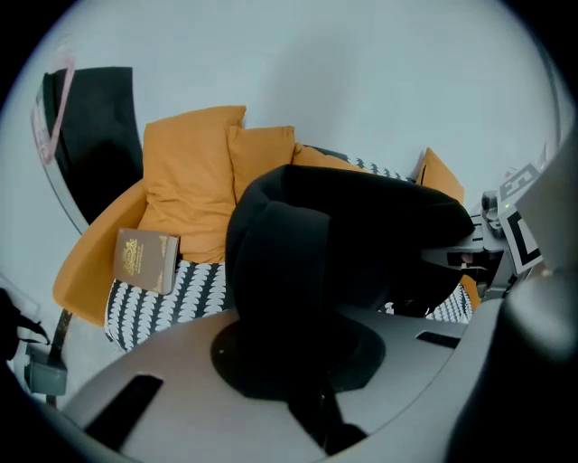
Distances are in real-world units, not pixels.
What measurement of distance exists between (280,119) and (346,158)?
0.859 feet

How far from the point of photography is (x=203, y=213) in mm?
343

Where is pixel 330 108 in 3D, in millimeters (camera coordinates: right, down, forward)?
(130, -397, 345)

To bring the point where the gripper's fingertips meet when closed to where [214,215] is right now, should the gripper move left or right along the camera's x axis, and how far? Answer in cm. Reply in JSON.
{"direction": "left", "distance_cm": 22.2}

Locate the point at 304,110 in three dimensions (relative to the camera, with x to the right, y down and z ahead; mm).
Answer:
(48, -389, 354)

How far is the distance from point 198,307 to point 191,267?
0.12 meters

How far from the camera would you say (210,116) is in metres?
0.28

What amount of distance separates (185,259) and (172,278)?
6.9 cm

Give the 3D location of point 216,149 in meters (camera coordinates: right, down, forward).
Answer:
(-0.197, -0.220, 0.308)

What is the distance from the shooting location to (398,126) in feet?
1.13

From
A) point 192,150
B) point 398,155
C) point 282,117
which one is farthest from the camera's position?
point 398,155

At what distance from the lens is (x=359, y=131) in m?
0.39

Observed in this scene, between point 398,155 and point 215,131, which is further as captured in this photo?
point 398,155

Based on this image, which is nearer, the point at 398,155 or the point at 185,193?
the point at 185,193

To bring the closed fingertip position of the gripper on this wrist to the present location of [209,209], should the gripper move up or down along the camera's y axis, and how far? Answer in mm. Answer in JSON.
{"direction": "up", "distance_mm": 115}

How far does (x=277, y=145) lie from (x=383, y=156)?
0.42m

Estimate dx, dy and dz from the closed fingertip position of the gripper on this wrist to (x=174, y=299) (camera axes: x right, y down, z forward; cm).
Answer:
(-30.0, 12.0, 15.4)

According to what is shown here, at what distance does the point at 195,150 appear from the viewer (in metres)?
0.29

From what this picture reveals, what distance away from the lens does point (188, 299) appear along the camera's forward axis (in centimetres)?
27.4

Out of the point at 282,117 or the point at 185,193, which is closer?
the point at 185,193

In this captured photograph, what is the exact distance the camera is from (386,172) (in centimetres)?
44.2

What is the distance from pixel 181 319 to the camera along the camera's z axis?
237 mm

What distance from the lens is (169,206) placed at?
31.0 cm

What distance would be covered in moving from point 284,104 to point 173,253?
0.54m

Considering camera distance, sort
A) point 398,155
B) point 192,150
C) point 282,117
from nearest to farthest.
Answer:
point 192,150, point 282,117, point 398,155

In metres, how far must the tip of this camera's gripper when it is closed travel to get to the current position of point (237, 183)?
0.35

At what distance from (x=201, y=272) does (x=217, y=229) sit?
0.423 ft
